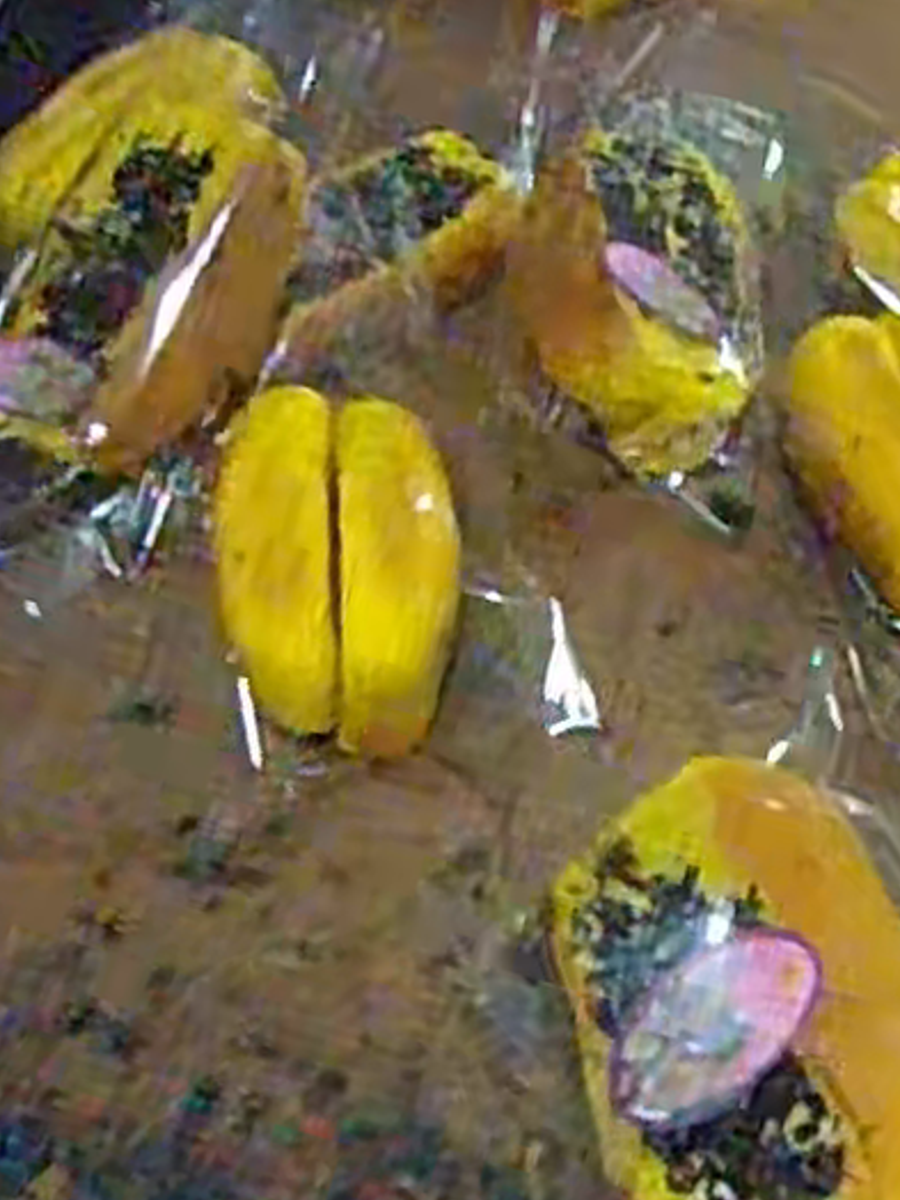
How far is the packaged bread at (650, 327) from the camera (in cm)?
53.3
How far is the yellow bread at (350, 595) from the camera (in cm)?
47.5
